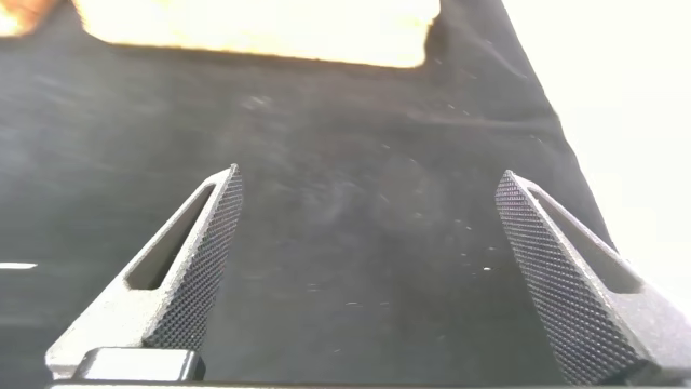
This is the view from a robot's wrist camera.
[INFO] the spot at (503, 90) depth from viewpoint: 41.1 cm.
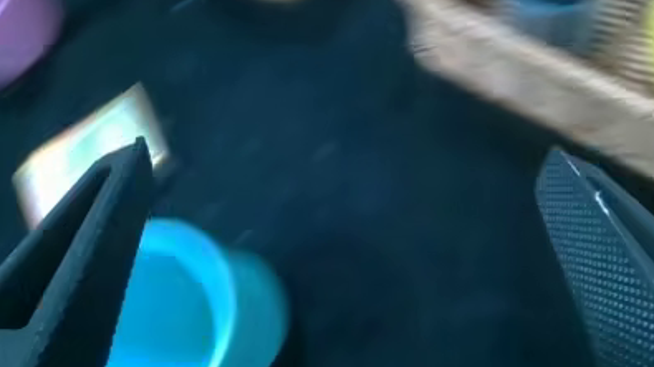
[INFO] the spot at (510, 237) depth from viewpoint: 27.7 cm.
